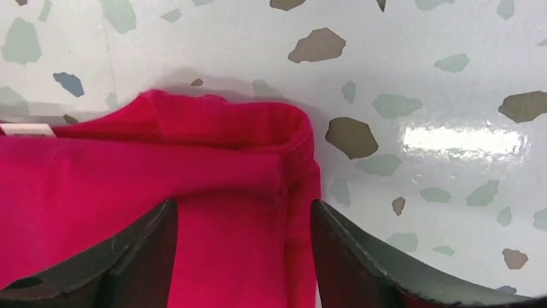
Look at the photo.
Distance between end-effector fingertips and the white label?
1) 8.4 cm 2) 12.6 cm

2

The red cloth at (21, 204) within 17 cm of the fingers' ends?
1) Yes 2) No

1

